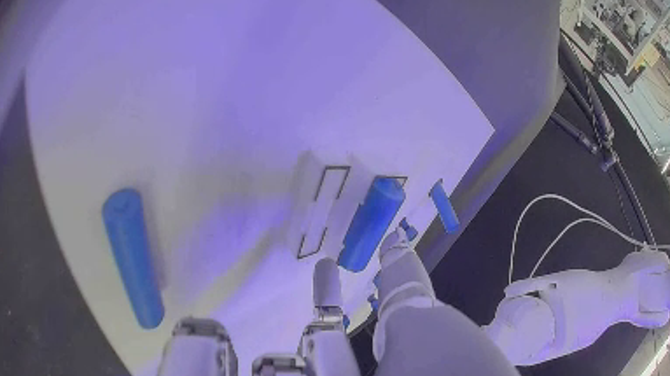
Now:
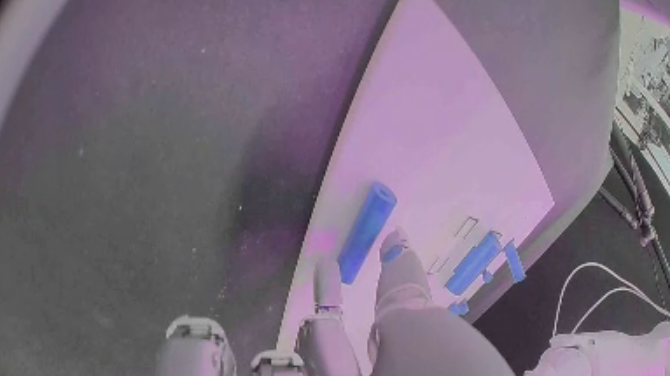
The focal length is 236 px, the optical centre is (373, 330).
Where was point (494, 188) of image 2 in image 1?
[375, 114]
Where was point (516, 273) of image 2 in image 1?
[446, 222]
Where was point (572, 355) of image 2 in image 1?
[532, 305]
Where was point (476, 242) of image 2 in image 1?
[362, 197]
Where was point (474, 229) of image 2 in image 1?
[350, 181]
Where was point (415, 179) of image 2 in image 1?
[191, 150]
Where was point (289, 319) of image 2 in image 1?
[135, 369]
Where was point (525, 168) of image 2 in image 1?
[428, 79]
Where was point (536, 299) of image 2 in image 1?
[489, 241]
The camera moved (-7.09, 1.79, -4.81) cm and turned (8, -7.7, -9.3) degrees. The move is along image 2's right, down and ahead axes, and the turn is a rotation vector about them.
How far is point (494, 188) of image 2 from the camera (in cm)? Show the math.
Same point in image 1: (375, 114)
Lens distortion: too large to triangulate
Depth by eye ~ 17.1 cm
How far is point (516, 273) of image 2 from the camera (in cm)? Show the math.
Same point in image 1: (446, 222)
Lens distortion: too large to triangulate
Depth by eye ~ 27.0 cm
